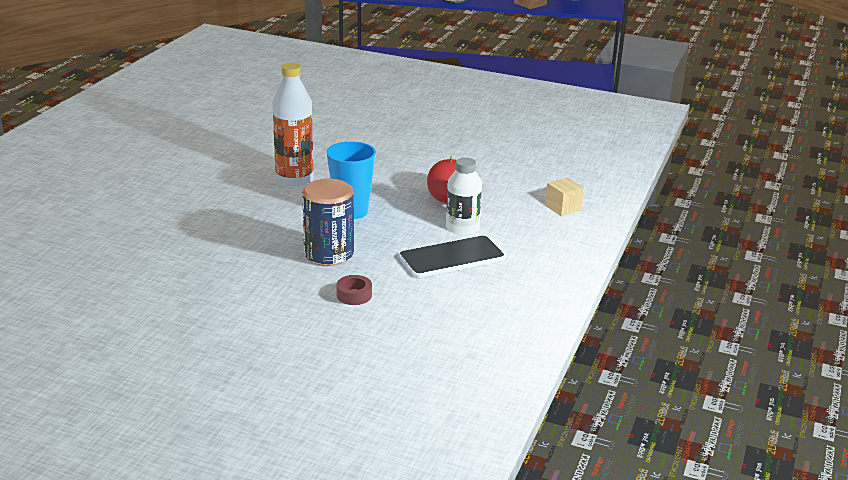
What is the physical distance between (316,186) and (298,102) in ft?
0.750

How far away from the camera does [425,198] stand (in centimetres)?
180.7

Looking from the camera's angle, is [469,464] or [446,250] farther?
[446,250]

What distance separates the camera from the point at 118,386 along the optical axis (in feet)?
4.431

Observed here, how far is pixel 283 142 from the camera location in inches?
70.63

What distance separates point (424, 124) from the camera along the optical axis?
2.067 meters

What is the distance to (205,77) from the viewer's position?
2.239 meters

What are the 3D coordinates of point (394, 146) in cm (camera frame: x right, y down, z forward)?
(-5.3, -16.8, 197.8)

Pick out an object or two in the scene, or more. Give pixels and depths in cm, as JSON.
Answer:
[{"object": "bottle", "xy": [293, 129], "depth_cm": 178.0}]

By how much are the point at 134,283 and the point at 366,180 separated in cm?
38.6

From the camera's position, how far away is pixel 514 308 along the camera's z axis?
152.8 cm

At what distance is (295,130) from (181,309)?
410 mm

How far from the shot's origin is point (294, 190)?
1.818 m

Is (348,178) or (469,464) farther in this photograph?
(348,178)

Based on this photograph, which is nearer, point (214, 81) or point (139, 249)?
point (139, 249)

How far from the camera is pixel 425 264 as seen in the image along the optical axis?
1.608 metres

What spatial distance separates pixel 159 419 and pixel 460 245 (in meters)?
0.554

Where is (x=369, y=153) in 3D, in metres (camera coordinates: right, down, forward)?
(-0.086, -0.136, 1.731)
